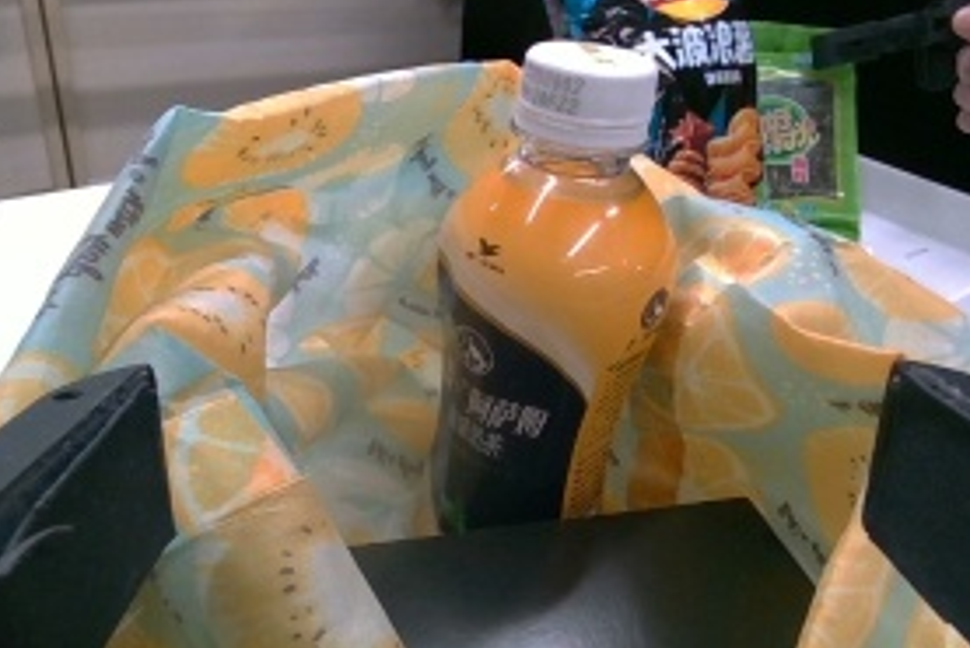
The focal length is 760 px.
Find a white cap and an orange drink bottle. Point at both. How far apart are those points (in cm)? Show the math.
White cap: at (586, 92), depth ~ 16.1 cm
Orange drink bottle: at (558, 239), depth ~ 17.2 cm
Difference in the image plane ~ 3.0 cm
Depth difference = 17.2 - 16.1 = 1.1 cm
Straight-line distance = sqrt(difference in the image plane**2 + depth difference**2) = sqrt(3.0**2 + 1.1**2) = 3.2 cm
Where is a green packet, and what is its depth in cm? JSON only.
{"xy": [803, 96], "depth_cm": 53.1}
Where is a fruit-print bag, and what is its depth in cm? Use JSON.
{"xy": [246, 281], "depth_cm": 15.9}
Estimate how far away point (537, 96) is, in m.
0.17
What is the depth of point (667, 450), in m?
0.23
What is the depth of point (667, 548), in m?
0.20
